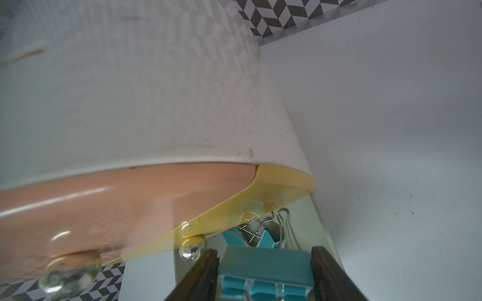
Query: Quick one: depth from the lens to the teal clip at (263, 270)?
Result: 79 millimetres
